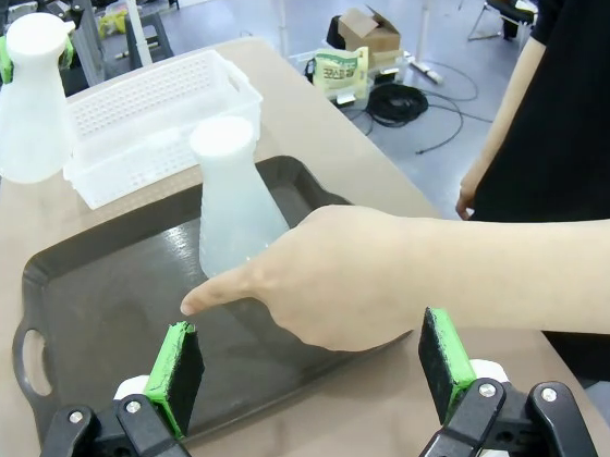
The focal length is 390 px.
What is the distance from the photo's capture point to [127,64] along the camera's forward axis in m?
2.693

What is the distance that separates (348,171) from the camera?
526 millimetres

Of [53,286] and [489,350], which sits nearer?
[489,350]

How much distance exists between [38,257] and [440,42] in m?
3.002

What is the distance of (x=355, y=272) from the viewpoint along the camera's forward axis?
20.3 cm

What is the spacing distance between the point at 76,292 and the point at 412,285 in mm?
392

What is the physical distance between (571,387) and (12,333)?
2.085 ft

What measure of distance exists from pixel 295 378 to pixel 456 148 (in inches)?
70.06

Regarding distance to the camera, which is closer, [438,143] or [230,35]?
[438,143]

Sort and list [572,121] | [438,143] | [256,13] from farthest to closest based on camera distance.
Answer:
[256,13], [438,143], [572,121]

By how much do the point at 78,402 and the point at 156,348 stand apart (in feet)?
0.341

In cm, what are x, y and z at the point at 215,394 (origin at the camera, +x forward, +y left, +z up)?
(33.8, 8.3, -15.3)

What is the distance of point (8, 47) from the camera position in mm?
208

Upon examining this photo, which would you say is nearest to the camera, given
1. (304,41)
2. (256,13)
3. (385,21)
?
(385,21)

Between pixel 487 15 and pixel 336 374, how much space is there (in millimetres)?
3945

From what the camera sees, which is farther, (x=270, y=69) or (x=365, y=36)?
(x=365, y=36)

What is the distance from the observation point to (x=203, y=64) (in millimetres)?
629

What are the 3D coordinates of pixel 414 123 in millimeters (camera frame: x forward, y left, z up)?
(1996, -580, 559)

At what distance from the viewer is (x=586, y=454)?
58 millimetres

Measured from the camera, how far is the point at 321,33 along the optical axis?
9.384 feet

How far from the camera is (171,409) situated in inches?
3.89

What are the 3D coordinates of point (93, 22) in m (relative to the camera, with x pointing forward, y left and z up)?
(2.320, 1.543, 1.517)

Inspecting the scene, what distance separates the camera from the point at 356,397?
0.336 metres
